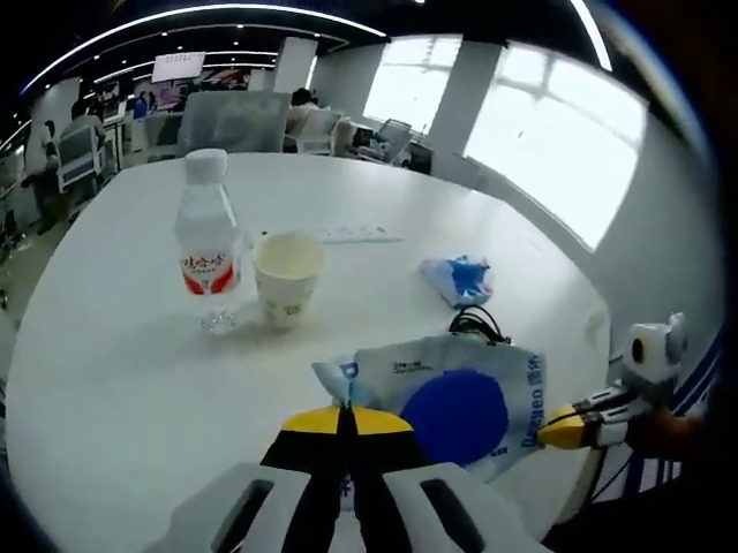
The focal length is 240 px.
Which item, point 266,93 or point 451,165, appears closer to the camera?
point 266,93

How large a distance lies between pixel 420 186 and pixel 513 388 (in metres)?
0.733

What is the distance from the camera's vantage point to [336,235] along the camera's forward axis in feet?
1.360

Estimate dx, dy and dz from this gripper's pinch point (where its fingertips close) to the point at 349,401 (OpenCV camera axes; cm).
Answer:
(-0.2, 0.6, -0.8)

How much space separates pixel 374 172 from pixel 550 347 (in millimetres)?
706

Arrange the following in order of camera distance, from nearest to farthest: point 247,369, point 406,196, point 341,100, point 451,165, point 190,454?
point 190,454 < point 247,369 < point 406,196 < point 451,165 < point 341,100

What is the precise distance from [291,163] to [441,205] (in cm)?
47.2

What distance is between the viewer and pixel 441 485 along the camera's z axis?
0.160 feet

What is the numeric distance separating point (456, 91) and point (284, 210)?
2808 mm

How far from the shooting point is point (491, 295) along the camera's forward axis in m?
0.400

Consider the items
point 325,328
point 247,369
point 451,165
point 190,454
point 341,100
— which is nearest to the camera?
point 190,454

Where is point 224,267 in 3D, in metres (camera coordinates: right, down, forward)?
(-0.110, -0.019, 0.177)

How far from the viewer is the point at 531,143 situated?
1.498 metres

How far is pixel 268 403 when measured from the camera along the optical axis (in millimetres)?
201

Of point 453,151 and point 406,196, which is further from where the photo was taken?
point 453,151

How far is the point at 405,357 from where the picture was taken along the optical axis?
0.455 ft

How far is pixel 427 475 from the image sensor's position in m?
0.054

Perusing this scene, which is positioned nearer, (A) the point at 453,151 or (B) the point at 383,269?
(B) the point at 383,269

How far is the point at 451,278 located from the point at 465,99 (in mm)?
2712

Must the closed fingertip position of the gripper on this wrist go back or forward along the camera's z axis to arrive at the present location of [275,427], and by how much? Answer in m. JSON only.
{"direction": "forward", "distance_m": 0.063}

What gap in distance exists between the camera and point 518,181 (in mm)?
1759

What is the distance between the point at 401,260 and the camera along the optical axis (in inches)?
15.95

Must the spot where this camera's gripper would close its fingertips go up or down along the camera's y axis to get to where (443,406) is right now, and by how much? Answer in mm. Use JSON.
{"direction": "down", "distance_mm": 24}

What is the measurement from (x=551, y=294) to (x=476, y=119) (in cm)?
238.8

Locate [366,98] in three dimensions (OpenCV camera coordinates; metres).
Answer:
(0.106, -3.112, 3.053)

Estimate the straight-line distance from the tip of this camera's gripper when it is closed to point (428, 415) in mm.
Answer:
55

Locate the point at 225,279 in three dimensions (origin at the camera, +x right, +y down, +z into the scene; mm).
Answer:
(-112, -10, 183)
